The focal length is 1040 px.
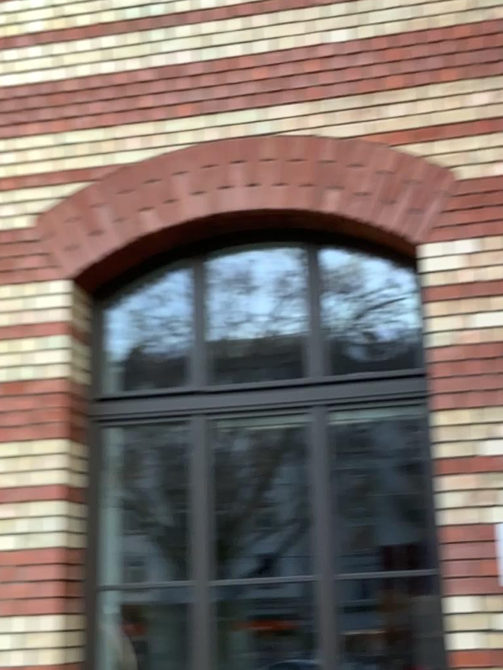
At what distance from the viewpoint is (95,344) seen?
4964 mm

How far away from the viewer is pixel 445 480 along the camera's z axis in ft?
14.4

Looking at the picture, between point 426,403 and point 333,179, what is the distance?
1.12m

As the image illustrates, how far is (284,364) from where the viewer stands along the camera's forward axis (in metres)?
4.99

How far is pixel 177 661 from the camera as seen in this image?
4.67 m

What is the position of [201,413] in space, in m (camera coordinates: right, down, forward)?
(-0.23, 0.37, 4.93)

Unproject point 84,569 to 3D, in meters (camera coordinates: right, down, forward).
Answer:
(-0.74, 1.04, 4.66)

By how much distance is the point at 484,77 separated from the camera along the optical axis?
15.6 feet

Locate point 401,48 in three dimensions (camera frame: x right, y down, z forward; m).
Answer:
(0.72, -1.37, 4.94)

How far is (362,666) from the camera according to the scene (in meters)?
4.54

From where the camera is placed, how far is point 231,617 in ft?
15.4

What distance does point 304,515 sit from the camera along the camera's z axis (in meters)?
4.75

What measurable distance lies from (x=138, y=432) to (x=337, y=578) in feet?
3.81

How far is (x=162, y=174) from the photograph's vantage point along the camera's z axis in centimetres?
502
